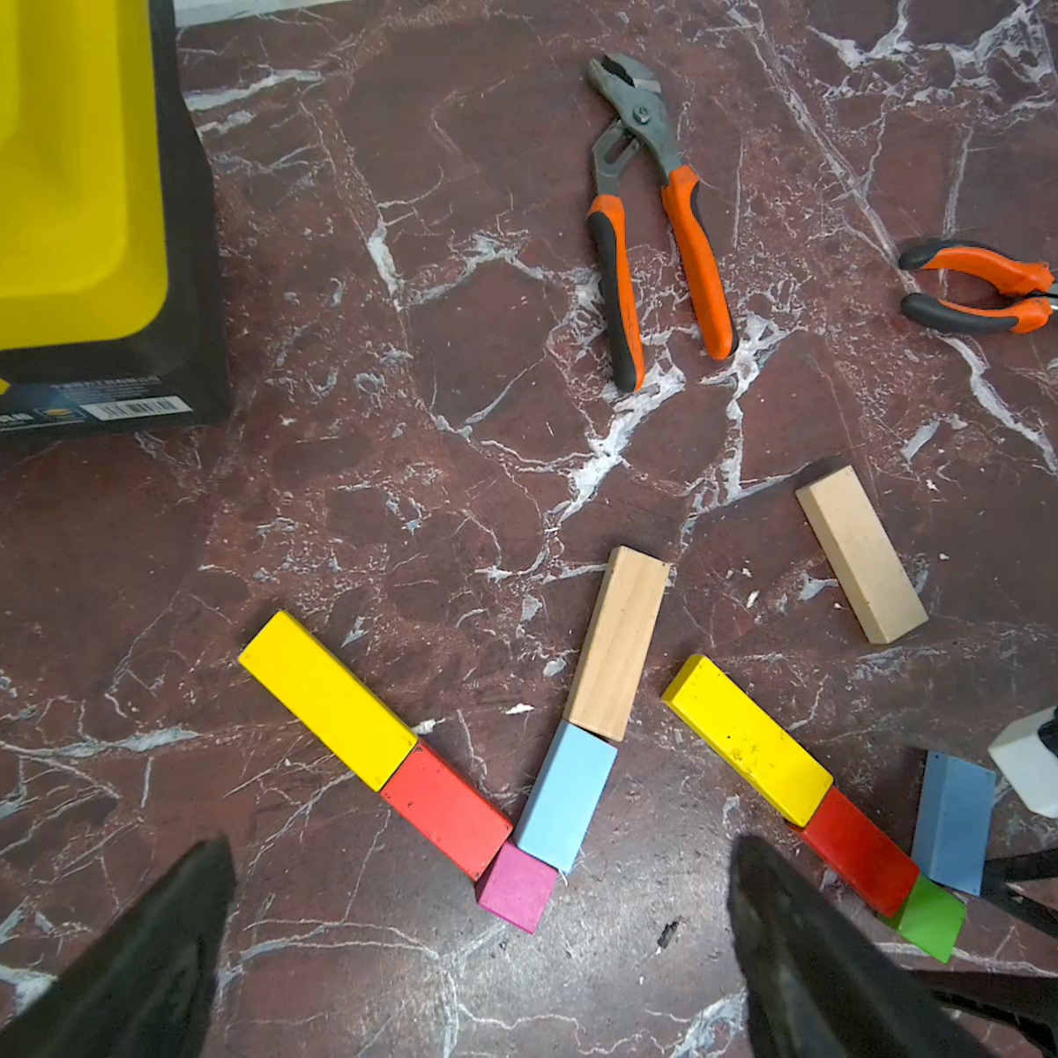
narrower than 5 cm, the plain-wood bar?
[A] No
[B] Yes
B
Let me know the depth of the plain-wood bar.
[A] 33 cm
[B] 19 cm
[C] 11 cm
A
